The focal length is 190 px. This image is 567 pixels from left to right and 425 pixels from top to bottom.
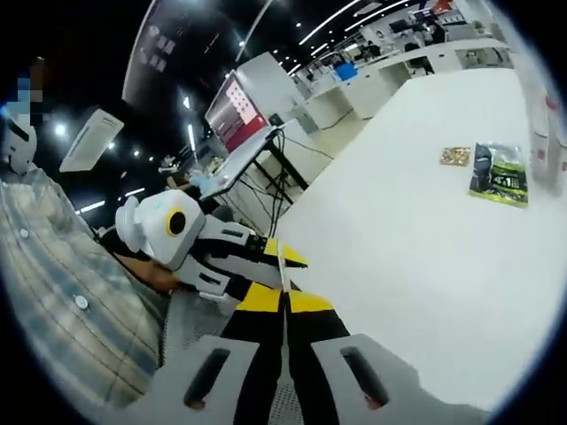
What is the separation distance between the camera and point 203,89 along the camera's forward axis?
12.327 feet

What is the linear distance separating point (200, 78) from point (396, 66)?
4.05 m

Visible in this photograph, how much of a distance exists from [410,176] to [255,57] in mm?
5228

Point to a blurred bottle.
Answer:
(547,134)

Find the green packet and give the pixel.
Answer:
[499,175]

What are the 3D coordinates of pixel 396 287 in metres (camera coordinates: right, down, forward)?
(0.140, 0.098, 0.191)

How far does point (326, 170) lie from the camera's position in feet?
1.76

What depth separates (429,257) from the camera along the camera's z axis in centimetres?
18.3

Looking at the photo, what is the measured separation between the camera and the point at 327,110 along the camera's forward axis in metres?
3.34

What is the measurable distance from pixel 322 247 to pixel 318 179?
25.2 centimetres

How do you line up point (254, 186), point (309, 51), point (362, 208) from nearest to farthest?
1. point (362, 208)
2. point (254, 186)
3. point (309, 51)

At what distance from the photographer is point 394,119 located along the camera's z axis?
1.603ft

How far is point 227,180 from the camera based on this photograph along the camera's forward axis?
492 mm

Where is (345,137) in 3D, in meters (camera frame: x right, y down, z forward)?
(0.948, -1.116, 2.665)

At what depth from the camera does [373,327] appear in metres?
0.17

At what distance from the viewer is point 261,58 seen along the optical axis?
12.158 feet

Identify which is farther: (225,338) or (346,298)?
(346,298)

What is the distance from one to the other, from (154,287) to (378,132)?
0.66 meters

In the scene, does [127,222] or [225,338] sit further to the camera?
[127,222]
